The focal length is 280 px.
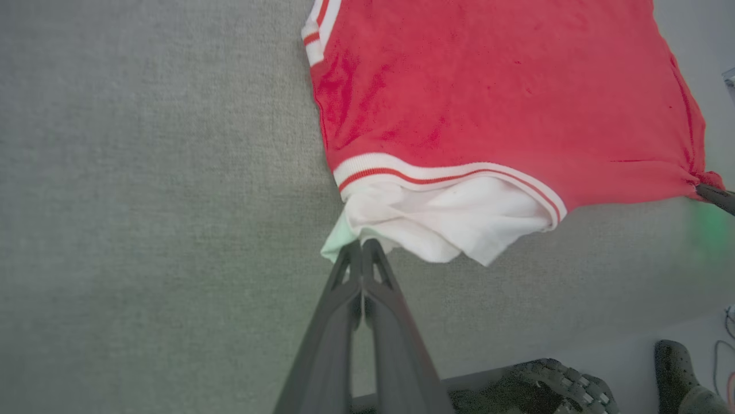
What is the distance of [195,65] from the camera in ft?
0.52

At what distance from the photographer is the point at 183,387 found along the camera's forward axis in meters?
0.14

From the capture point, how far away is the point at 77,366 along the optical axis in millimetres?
126

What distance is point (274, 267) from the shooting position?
0.15 m

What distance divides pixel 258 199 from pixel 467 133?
0.462ft

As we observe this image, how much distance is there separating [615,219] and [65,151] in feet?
1.24

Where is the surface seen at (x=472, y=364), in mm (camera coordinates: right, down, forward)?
(75, 118, 196)

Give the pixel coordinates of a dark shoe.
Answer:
(677, 373)

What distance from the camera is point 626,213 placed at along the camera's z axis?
236 mm

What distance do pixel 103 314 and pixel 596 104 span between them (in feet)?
1.20

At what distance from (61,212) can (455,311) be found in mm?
231

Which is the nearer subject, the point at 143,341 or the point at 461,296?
the point at 143,341

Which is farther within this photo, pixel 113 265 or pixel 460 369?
pixel 460 369

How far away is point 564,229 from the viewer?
0.706 ft

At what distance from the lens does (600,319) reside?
22.9 centimetres

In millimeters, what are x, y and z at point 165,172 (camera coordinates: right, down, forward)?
(-106, -14, 146)

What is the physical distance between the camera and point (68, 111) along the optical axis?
13.8 centimetres
